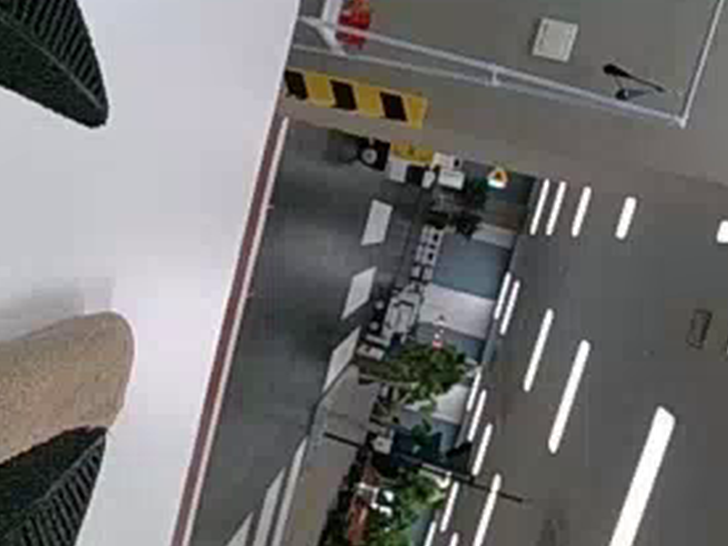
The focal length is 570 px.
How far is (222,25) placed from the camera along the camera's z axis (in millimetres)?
437

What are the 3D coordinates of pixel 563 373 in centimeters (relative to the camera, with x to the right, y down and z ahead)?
(232.1, 117.5, 678.1)

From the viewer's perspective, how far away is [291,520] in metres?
6.64

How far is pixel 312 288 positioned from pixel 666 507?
119.65 inches

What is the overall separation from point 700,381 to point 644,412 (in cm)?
75.8

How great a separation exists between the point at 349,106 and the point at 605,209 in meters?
5.82

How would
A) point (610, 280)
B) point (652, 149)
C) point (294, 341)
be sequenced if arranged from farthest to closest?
point (610, 280)
point (294, 341)
point (652, 149)

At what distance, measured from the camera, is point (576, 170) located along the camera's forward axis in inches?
89.01

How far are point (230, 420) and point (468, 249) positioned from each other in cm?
1056.3

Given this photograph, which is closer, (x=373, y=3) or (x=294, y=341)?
(x=373, y=3)

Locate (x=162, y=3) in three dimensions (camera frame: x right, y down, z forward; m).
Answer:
(-0.128, -0.171, 0.356)

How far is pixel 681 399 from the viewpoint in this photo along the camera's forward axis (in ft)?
12.31

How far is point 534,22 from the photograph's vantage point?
1.95m

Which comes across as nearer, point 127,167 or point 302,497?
point 127,167

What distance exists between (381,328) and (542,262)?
3.07 m

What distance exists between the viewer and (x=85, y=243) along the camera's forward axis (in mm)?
347

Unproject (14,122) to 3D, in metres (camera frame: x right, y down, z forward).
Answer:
(-0.170, -0.073, 0.269)

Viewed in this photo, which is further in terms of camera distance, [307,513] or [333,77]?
[307,513]

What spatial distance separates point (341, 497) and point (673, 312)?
7550 millimetres

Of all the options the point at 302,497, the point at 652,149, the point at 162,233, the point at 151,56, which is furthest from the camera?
the point at 302,497

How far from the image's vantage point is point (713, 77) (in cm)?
187.6

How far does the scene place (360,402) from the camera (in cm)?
904.5

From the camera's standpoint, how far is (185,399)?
565 mm
